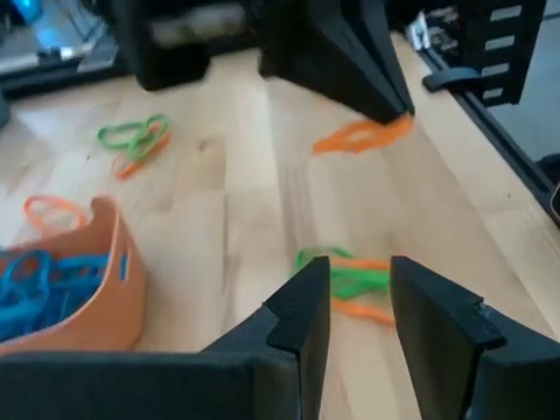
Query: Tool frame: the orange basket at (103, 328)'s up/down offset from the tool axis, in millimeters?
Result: down by 74
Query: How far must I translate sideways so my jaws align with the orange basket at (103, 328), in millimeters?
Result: left by 132
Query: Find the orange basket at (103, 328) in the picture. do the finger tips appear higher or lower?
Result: higher
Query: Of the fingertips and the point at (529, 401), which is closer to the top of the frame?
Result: the fingertips
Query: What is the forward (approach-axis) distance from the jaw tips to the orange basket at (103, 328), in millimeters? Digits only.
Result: 74
